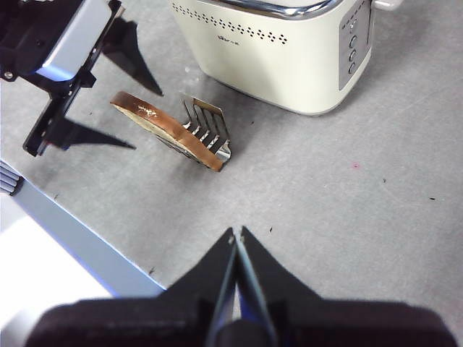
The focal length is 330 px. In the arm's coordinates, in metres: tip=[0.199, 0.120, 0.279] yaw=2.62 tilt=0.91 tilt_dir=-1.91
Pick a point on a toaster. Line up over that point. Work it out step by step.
Toaster: at (294, 54)
Where the gripper would land: (289, 323)
Offset right in the image ≈ 0.031 m
Offset up in the image ≈ 0.249 m
Image right, in the arm's axes = (cos(yaw), sin(yaw)) = (cos(2.62), sin(2.62)) = (-0.867, 0.498)
Image up, in the arm's axes = (-sin(yaw), cos(yaw)) = (-0.498, -0.867)
Move = offset right · image right + offset up · image up = 0.031 · (-0.867, 0.498) + 0.249 · (-0.498, -0.867) = (-0.151, -0.200) m
Goal = tip + move = (0.199, 0.120) + (-0.151, -0.200) = (0.048, -0.080) m
Distance to move = √((-0.151)² + (-0.200)²) = 0.251 m
Lined up already (within 0.02 m)? 0.251 ≥ 0.02, so no
